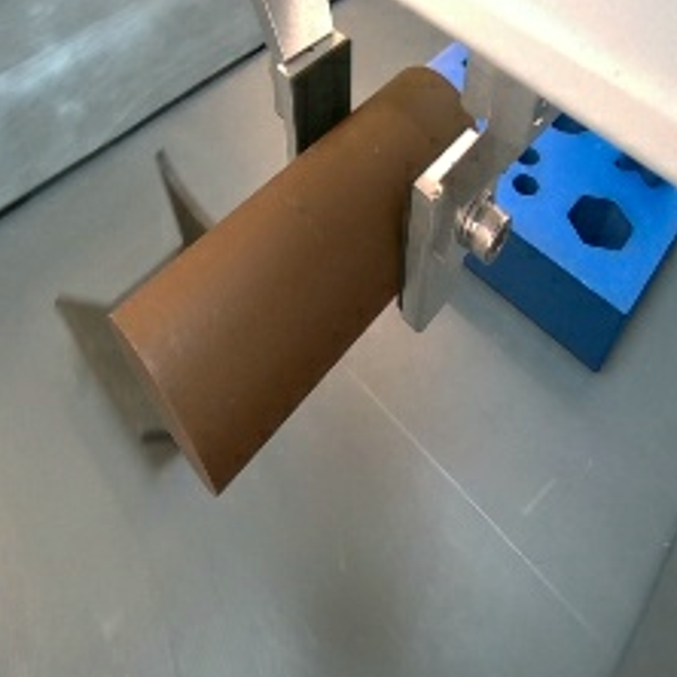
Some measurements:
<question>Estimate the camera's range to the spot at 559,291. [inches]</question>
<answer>12.6</answer>
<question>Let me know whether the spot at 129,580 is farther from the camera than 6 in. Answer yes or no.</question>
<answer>yes</answer>
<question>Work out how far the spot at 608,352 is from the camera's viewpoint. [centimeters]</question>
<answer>31.7</answer>
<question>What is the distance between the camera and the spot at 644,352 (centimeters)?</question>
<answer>33.4</answer>
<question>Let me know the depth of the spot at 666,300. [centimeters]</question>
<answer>35.3</answer>
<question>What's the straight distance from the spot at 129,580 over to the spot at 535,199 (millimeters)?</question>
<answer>328</answer>
